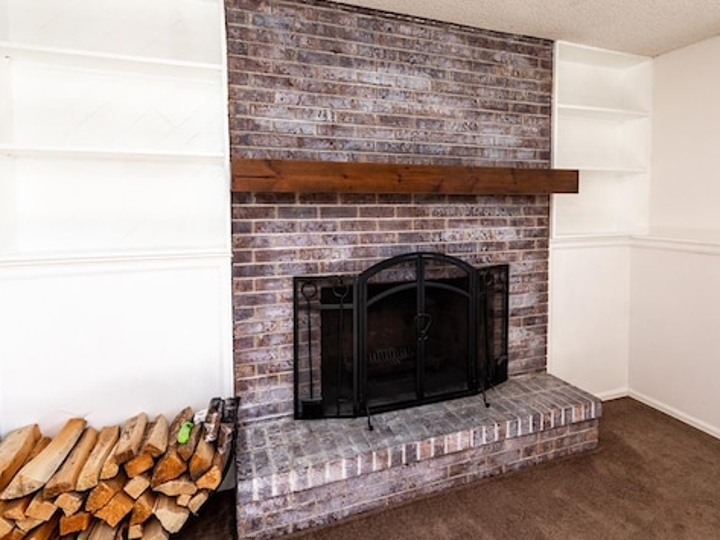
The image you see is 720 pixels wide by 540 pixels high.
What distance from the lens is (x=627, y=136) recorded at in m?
3.55

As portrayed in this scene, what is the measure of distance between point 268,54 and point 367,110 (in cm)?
56

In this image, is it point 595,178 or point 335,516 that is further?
point 595,178

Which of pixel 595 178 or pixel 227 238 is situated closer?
pixel 227 238

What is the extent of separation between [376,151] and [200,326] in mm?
1281

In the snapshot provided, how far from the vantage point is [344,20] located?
2584 millimetres

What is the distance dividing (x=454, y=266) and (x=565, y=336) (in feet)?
3.54

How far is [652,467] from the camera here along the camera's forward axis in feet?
8.54

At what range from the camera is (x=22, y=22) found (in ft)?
7.16

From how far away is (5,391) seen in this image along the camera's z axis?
2128mm

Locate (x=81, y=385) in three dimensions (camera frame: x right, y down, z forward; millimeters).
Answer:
(-1256, 524, 2249)

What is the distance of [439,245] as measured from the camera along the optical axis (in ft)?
9.36

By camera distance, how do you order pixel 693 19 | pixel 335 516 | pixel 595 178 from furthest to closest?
pixel 595 178, pixel 693 19, pixel 335 516

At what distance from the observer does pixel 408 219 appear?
278 cm

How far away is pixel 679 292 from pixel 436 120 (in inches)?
76.2

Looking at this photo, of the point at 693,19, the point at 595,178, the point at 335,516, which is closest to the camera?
the point at 335,516

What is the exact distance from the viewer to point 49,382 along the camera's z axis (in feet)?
7.21

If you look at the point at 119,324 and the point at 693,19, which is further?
the point at 693,19

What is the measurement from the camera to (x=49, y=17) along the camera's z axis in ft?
7.28

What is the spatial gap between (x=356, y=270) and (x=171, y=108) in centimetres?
120

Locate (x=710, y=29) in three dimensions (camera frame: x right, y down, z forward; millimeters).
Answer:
(2004, -1374, 2873)

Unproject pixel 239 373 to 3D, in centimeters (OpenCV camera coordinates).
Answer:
(-60, 52, 248)

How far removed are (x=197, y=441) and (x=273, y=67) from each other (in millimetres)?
1763
